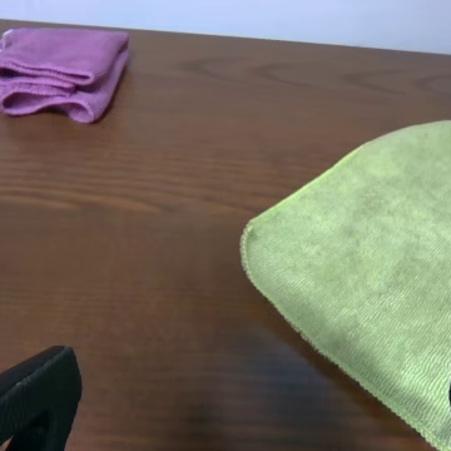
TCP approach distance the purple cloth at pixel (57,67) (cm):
32.1
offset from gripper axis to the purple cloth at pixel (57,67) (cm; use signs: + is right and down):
-18.6, -4.1
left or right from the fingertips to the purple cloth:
left
